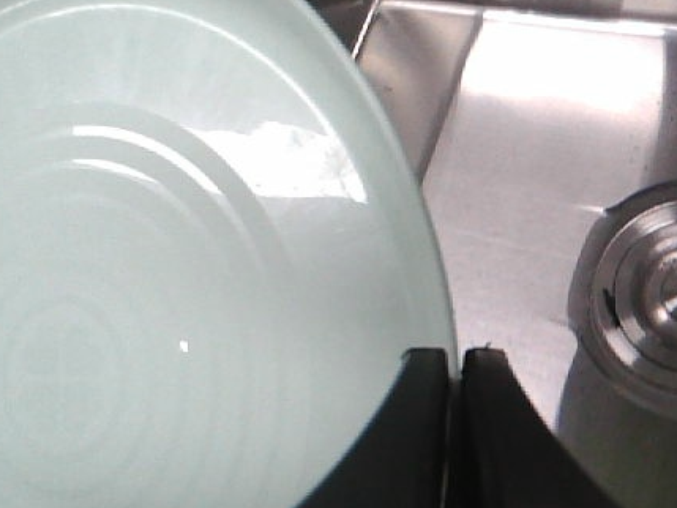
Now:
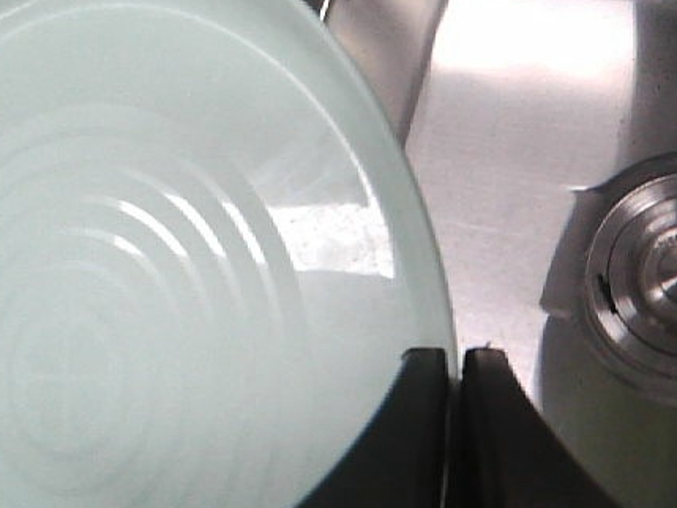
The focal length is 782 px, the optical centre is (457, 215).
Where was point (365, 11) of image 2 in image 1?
[401, 35]
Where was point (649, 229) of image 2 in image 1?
[655, 250]
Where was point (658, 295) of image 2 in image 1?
[660, 312]
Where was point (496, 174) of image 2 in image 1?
[514, 191]
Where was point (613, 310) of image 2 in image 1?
[616, 323]
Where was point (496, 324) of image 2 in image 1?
[505, 331]
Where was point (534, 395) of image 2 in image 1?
[536, 398]
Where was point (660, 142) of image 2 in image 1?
[671, 170]
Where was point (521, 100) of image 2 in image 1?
[542, 124]
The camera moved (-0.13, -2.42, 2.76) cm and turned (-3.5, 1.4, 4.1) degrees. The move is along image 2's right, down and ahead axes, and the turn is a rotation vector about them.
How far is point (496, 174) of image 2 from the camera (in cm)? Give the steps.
Same point in image 1: (514, 191)
Lens distortion: small
With the camera's turn undone = (514, 191) rotated by (3.5, -1.4, -4.1) degrees = (491, 140)
Disparity in y = 140 - 174 = -34 px
Pixels from centre = 140 - 215 = -75 px
Depth = (focal length × move down - pixels from centre × move ahead) / disparity = (782 × (-2.42) - (-75) × 2.76) / (-34) = (-1892.44 - (-207)) / (-34) = -1685.44 / (-34) = 49.6 cm
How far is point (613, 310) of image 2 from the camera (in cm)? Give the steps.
Same point in image 1: (616, 323)
Lens distortion: small
With the camera's turn undone = (616, 323) rotated by (3.5, -1.4, -4.1) degrees = (601, 264)
Disparity in y = 264 - 310 = -46 px
Pixels from centre = 264 - 215 = 49 px
Depth = (focal length × move down - pixels from centre × move ahead) / disparity = (782 × (-2.42) - 49 × 2.76) / (-46) = (-1892.44 - 135.24) / (-46) = -2027.68 / (-46) = 44.1 cm
